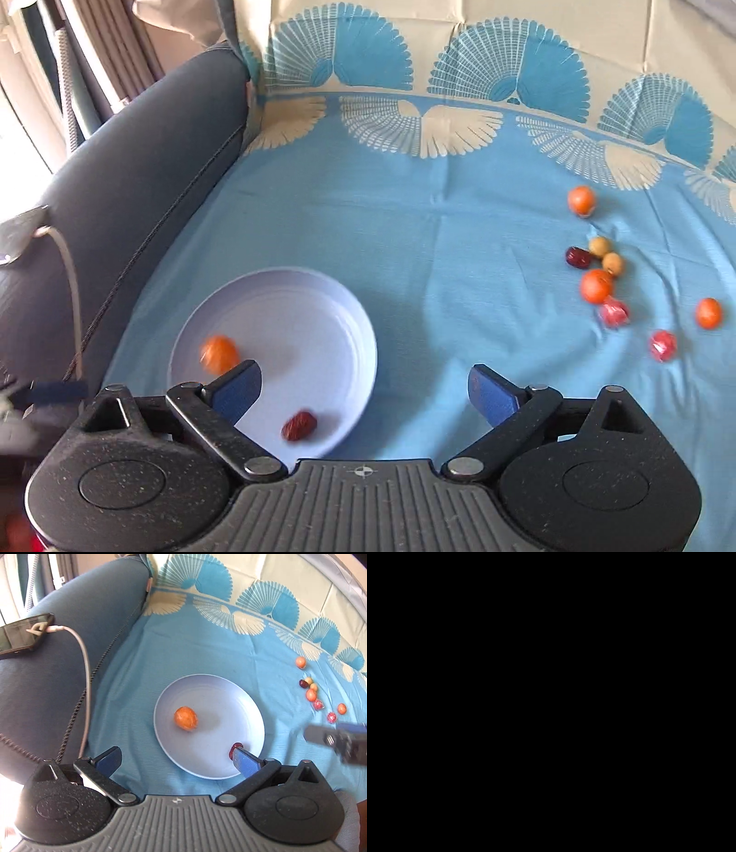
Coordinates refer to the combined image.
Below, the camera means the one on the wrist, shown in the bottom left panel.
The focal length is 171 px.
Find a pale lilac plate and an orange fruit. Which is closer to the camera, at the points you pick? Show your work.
Pale lilac plate: pixel (207, 692), depth ≈ 32.6 cm
Orange fruit: pixel (186, 718), depth ≈ 27.0 cm
Depths: 27.0 < 32.6
Closer to the camera: orange fruit
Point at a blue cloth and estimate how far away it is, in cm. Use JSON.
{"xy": [184, 646], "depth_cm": 40.1}
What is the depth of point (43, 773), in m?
0.069
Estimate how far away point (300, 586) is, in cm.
39.1
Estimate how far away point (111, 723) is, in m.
0.261
